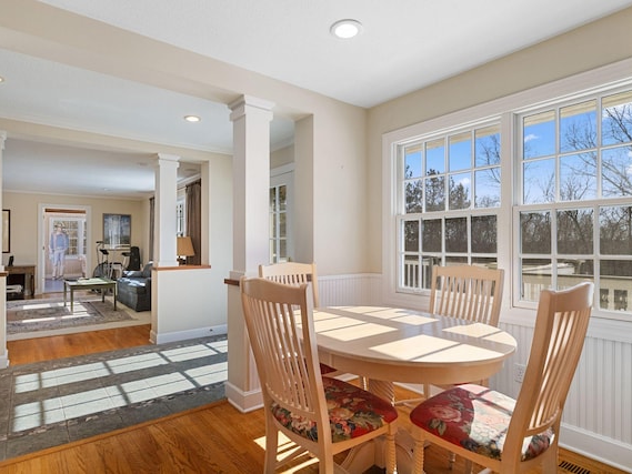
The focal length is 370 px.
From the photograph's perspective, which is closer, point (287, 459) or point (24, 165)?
point (287, 459)

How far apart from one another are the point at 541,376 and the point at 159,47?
2.52 m

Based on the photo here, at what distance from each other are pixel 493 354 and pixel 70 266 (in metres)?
11.3

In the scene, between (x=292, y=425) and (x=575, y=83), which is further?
(x=575, y=83)

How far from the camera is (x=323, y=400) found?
1.34 meters

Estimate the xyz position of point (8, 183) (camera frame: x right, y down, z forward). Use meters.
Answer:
(-6.41, -1.11, 7.50)

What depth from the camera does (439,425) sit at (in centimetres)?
145

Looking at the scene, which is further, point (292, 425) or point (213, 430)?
point (213, 430)

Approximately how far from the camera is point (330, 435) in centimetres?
137

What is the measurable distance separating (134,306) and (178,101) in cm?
428

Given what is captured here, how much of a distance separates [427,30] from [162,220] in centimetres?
363

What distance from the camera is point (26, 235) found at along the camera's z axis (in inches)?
334

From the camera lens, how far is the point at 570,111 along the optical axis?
2306mm

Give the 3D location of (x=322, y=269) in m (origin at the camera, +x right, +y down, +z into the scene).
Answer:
(0.05, 0.27, 3.09)

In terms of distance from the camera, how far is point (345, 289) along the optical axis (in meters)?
3.24

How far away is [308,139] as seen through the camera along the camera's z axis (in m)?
3.08

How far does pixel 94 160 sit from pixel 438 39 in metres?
5.01

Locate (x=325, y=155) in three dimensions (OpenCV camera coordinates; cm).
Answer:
(8, -67, 311)

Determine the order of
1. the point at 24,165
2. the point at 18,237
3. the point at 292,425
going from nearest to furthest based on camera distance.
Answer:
the point at 292,425
the point at 24,165
the point at 18,237

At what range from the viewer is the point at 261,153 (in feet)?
9.14

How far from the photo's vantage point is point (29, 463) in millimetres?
1934

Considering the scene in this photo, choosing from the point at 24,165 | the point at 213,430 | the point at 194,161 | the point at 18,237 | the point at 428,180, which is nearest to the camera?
the point at 213,430

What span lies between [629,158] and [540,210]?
49 centimetres
